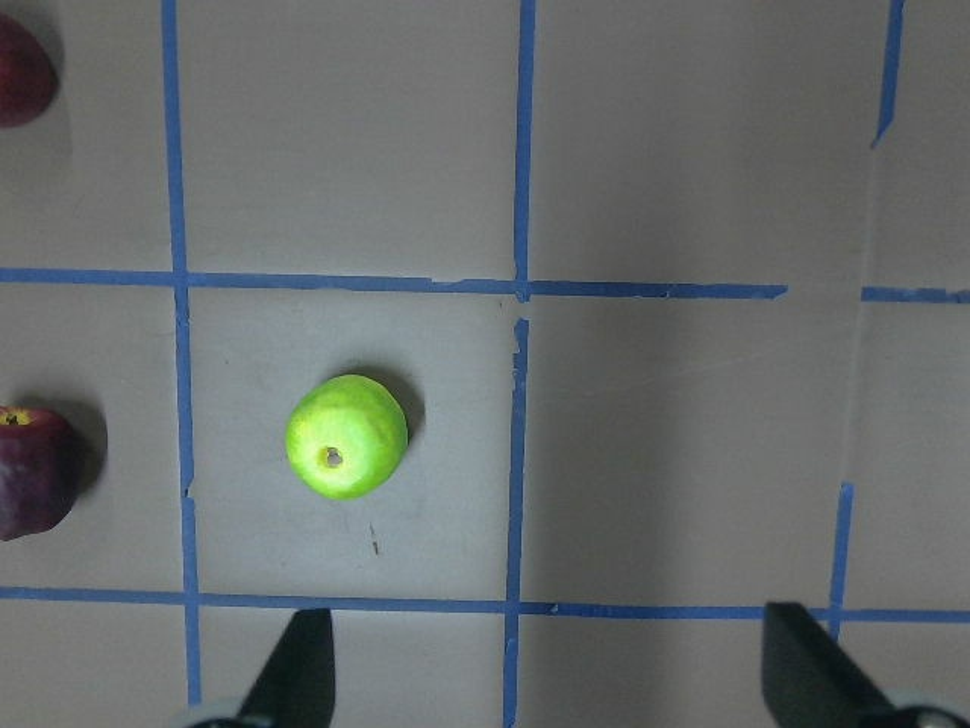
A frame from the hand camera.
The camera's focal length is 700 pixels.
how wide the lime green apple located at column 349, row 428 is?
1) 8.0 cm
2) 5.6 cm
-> 1
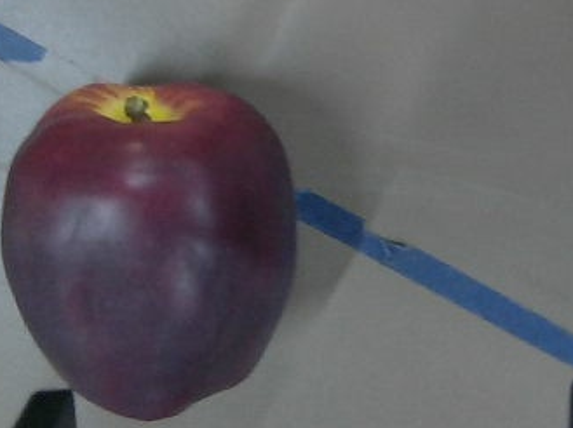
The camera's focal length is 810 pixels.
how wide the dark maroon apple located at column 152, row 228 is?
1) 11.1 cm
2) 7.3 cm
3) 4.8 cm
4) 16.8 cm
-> 2
